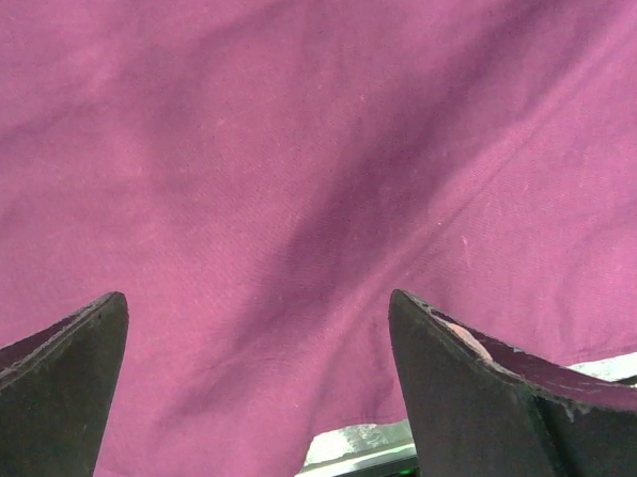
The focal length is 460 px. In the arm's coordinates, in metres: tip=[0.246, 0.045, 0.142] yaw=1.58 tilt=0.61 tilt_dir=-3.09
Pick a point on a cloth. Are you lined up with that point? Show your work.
Cloth: pixel (249, 155)
Where the gripper would land, going straight down: (263, 214)
Gap right in the image ≈ -0.008 m
Gap up in the image ≈ 0.035 m
Image right, in the arm's axes = (cos(yaw), sin(yaw)) = (cos(1.58), sin(1.58)) = (-0.009, 1.000)
Image up, in the arm's axes = (-sin(yaw), cos(yaw)) = (-1.000, -0.009)
Move = gap right · image right + gap up · image up = -0.008 · (-0.009, 1.000) + 0.035 · (-1.000, -0.009) = (-0.035, -0.008) m
Goal = tip + move = (0.246, 0.045) + (-0.035, -0.008) = (0.211, 0.037) m
Distance to move = √((-0.035)² + (-0.008)²) = 0.036 m
Lined up (within 0.02 m)? 0.036 ≥ 0.02, so no
